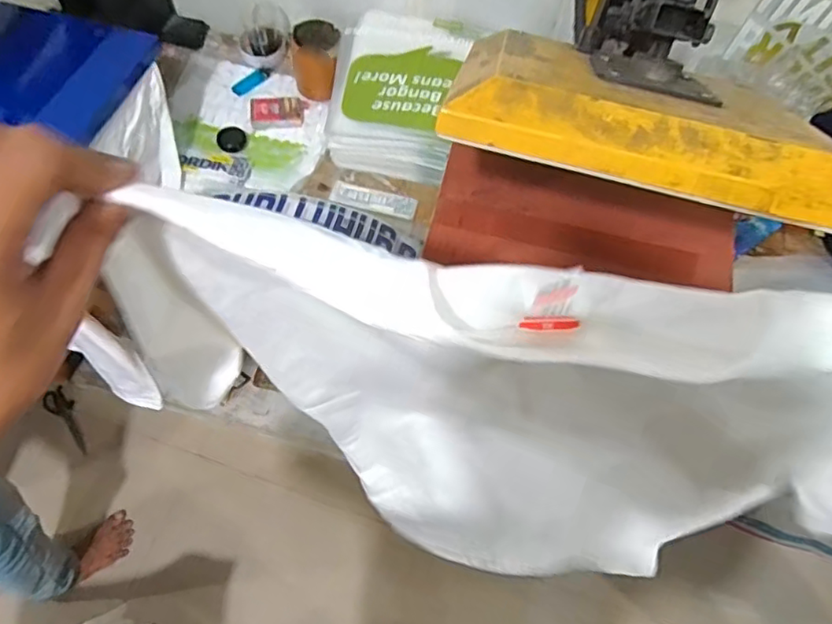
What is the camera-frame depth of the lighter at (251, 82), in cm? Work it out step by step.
Edge pixels: (234, 94), (267, 69)
Real span across the line of sight ~ 7.5 cm
Span in pixels = sqrt((267 - 234)**2 + (94 - 69)**2) = 41 px
Focal length ~ 600 px
Distance from the camera = focal length * real span / span in pixels = 600 * 7.5 / 41 = 109.8 cm
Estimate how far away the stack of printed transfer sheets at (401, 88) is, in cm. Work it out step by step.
Edge pixels: (413, 17), (377, 174)
Real span across the line of sight ~ 26.8 cm
Span in pixels = sqrt((413 - 377)**2 + (174 - 17)**2) = 161 px
Distance from the camera = focal length * real span / span in pixels = 600 * 26.8 / 161 = 99.9 cm
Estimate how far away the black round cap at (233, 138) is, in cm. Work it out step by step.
Edge pixels: (216, 140), (247, 140)
Real span across the line of sight ~ 5.4 cm
Span in pixels = 247 - 216 = 31 px
Distance from the camera = focal length * real span / span in pixels = 600 * 5.4 / 31 = 104.5 cm
